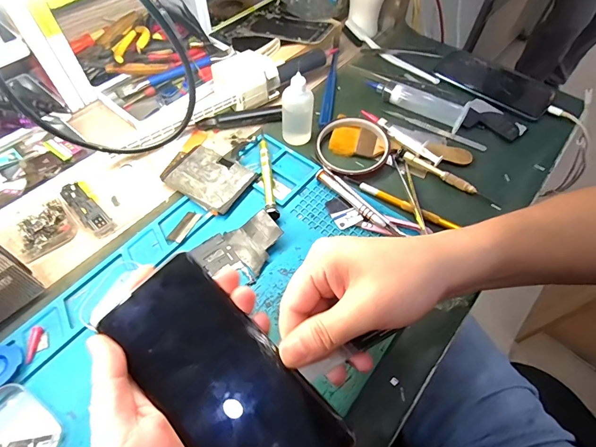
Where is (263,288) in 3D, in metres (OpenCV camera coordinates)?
(-0.032, 0.060, 0.321)

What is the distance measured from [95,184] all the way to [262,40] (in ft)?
1.032

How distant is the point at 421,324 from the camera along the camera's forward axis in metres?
0.302

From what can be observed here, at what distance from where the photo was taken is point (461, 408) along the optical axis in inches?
19.19

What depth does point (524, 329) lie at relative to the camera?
1.034 m

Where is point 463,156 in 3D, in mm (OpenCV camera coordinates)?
(193, -78, 410)

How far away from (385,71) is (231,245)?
13.94 inches

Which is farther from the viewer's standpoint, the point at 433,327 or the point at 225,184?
the point at 225,184

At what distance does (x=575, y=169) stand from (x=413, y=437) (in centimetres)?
43.4

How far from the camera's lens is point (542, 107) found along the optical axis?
1.489 feet

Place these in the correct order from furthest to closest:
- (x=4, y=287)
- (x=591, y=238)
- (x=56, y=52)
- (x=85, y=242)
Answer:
(x=56, y=52), (x=85, y=242), (x=4, y=287), (x=591, y=238)

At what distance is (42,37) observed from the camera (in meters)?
0.375

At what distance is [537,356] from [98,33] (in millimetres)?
1288

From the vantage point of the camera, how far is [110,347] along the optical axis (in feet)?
0.673

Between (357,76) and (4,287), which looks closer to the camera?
(4,287)

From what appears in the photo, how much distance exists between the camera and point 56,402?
0.263m

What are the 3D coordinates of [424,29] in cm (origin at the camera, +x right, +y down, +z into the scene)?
(19.7, -30.4, 55.1)

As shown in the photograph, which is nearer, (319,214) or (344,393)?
(344,393)

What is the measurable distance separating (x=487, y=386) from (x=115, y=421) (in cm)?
49.6

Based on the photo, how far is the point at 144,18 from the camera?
0.508 m

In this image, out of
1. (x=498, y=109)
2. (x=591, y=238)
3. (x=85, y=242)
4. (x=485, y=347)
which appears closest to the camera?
(x=591, y=238)

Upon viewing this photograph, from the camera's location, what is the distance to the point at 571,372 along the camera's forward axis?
99.1 cm

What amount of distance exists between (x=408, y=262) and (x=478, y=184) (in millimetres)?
237
